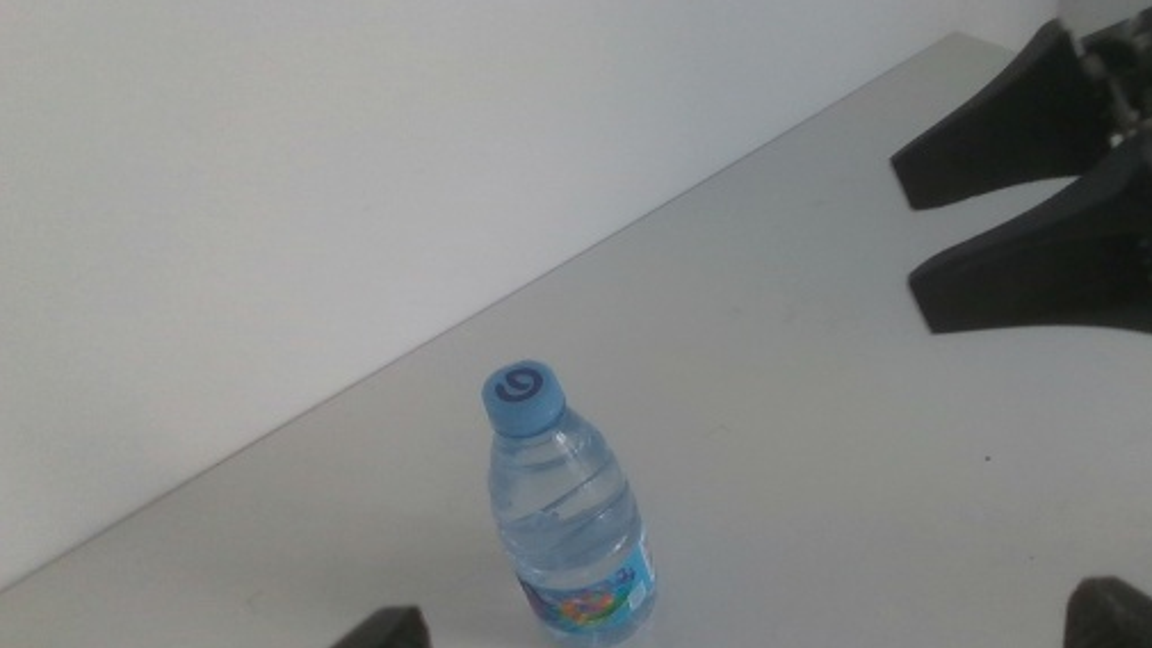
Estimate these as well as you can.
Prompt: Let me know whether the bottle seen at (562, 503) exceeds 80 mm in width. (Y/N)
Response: N

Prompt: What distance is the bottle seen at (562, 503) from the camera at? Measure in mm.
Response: The distance from the camera to the bottle seen at (562, 503) is 450 mm.

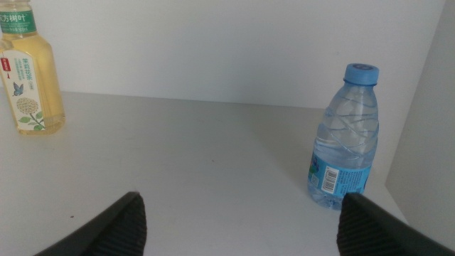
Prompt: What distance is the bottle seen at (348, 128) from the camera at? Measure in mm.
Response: The distance from the camera to the bottle seen at (348, 128) is 333 mm.

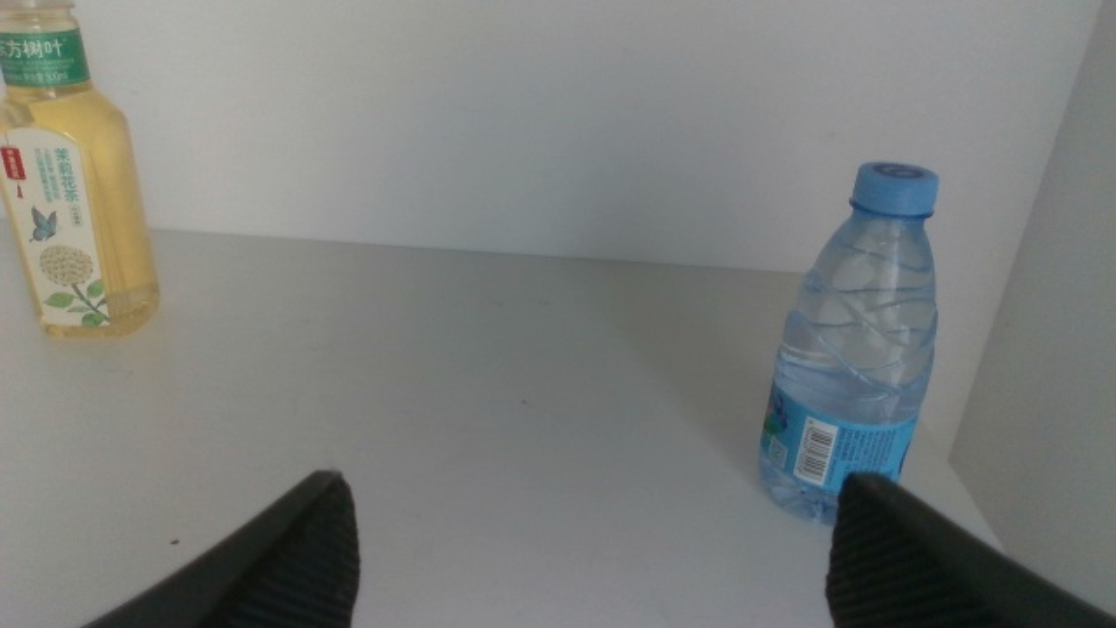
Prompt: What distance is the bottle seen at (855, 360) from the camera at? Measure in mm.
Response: The distance from the camera to the bottle seen at (855, 360) is 335 mm.

